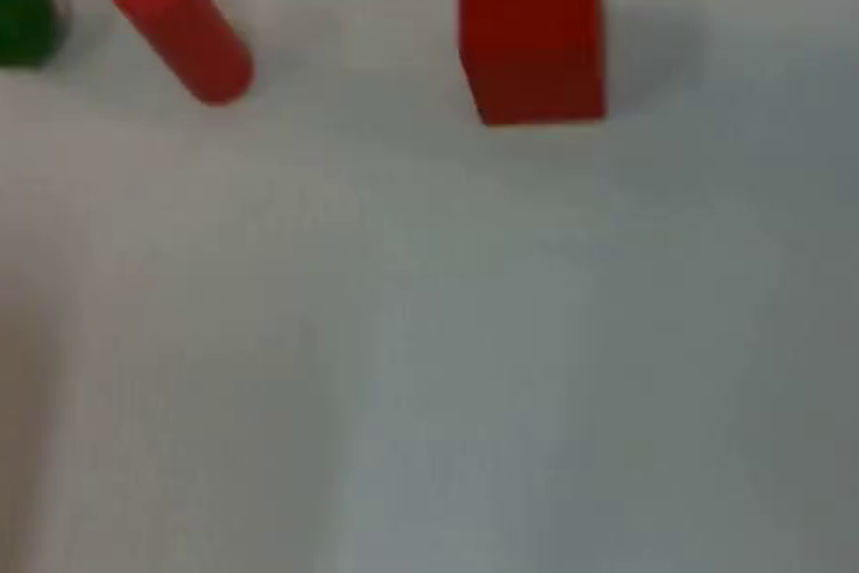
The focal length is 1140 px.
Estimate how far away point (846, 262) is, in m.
0.40
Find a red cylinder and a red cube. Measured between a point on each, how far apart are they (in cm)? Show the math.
Red cylinder: pixel (181, 30), depth ≈ 41.4 cm
Red cube: pixel (534, 38), depth ≈ 38.6 cm
Gap in the image plane ≈ 12.7 cm
Depth gap = 41.4 - 38.6 = 2.8 cm
Straight-line distance = sqrt(gap in the image plane^2 + depth gap^2) = sqrt(12.7^2 + 2.8^2) = 13.0 cm
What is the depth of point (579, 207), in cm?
42.0
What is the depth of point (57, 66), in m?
0.46
